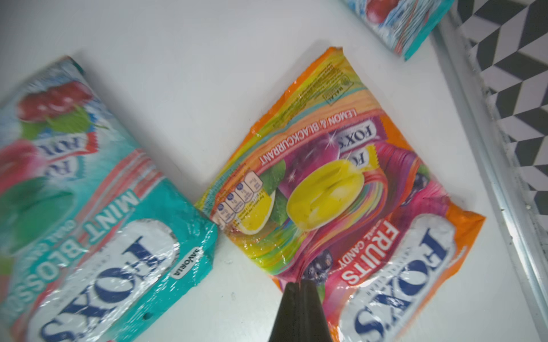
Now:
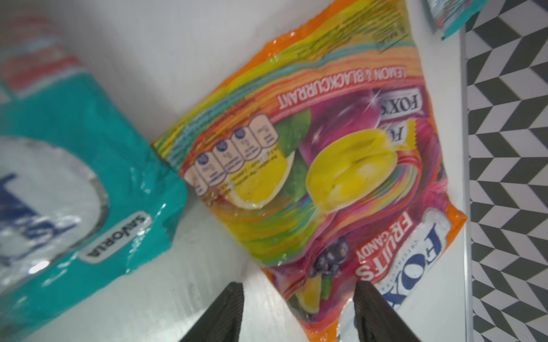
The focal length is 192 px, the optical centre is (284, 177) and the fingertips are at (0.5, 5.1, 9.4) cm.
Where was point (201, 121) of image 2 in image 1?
[217, 185]
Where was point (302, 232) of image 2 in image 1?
[288, 247]
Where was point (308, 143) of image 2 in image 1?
[285, 182]
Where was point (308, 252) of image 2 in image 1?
[296, 263]
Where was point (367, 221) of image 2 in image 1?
[345, 234]
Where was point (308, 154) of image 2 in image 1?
[286, 189]
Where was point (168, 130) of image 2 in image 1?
[202, 194]
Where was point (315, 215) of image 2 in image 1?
[297, 233]
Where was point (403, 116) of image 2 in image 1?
[360, 144]
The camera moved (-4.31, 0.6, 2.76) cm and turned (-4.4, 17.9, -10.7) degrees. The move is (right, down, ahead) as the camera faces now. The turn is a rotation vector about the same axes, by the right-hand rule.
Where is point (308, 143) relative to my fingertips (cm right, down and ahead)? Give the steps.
Same point in image 1: (285, 182)
Lens distortion: small
With the camera's turn undone = (285, 182) rotated by (4.4, -17.9, 10.7) degrees = (224, 161)
Disparity in x = 224 - 308 = -84 px
Pixels from centre = 224 - 284 = -60 px
Depth = (focal length * move right - pixels from centre * move ahead) / disparity = (192 * (-4.31) - (-60) * 2.76) / (-84) = (-827.52 - (-165.6)) / (-84) = -661.92 / (-84) = 7.9 cm
Right of the camera = (x - centre x) * depth / focal length = (308 - 284) * 7.9 / 192 = 1.0 cm
Down from the camera = (y - centre y) * depth / focal length = (143 - 177) * 7.9 / 192 = -1.4 cm
From the fingertips = (right, down, depth) - fingertips = (1.0, -1.4, 7.9) - (0.5, 5.1, 9.4) = (0.5, -6.5, -1.5) cm
Between the fingers? no
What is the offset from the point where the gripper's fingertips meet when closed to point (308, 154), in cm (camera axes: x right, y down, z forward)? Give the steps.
Same point in image 1: (286, 189)
Lens distortion: small
With the camera's turn undone = (286, 189) rotated by (4.4, -17.9, 10.7) degrees = (224, 169)
Disparity in x = 224 - 308 = -84 px
Pixels from centre = 224 - 284 = -60 px
Depth = (focal length * move right - pixels from centre * move ahead) / disparity = (192 * (-4.31) - (-60) * 2.76) / (-84) = (-827.52 - (-165.6)) / (-84) = -661.92 / (-84) = 7.9 cm
Right of the camera = (x - centre x) * depth / focal length = (308 - 284) * 7.9 / 192 = 1.0 cm
Down from the camera = (y - centre y) * depth / focal length = (154 - 177) * 7.9 / 192 = -0.9 cm
From the fingertips = (right, down, depth) - fingertips = (1.0, -0.9, 7.9) - (0.5, 5.1, 9.4) = (0.5, -6.0, -1.5) cm
Between the fingers? no
